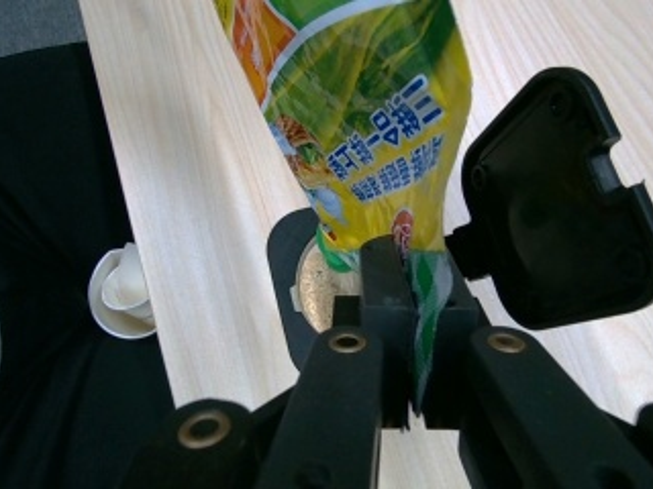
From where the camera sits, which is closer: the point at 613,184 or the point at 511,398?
the point at 511,398

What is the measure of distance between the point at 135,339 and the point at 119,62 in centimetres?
22.7

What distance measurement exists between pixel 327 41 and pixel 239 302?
0.686 feet

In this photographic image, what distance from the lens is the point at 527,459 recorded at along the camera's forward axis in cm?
5.1

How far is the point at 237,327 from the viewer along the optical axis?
0.262 m

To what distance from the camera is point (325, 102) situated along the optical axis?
8.4cm

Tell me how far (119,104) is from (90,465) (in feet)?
0.826

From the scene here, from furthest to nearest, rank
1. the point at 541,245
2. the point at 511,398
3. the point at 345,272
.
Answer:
1. the point at 345,272
2. the point at 541,245
3. the point at 511,398

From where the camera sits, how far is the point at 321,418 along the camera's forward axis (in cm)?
5.7

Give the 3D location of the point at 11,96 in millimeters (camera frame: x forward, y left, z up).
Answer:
(404, 272, 128)

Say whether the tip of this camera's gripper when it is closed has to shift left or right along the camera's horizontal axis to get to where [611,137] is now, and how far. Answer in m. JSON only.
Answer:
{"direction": "right", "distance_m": 0.056}

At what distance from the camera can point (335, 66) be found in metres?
0.077

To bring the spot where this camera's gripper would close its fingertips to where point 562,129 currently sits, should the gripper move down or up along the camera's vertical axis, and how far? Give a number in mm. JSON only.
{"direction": "up", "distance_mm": 40}

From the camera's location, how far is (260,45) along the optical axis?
0.275 ft

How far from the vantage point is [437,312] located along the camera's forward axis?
7.7 cm

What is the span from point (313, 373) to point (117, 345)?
377 mm

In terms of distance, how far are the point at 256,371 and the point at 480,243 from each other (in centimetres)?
14.8

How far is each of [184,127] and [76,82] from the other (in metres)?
0.192

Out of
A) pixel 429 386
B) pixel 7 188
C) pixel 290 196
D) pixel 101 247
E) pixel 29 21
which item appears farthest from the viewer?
pixel 29 21

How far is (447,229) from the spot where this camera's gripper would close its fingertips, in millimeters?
172

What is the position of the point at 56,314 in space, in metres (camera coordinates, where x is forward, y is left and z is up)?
(0.368, 0.214, -0.056)

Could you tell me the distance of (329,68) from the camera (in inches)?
3.07

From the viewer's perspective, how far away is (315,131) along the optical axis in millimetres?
90

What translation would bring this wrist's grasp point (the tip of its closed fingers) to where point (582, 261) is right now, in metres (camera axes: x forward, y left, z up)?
(0.013, -0.058, 0.001)

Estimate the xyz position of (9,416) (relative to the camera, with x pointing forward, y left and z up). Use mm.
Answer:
(324, 219, -120)

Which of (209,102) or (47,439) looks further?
(47,439)

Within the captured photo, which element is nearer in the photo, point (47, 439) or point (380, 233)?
point (380, 233)
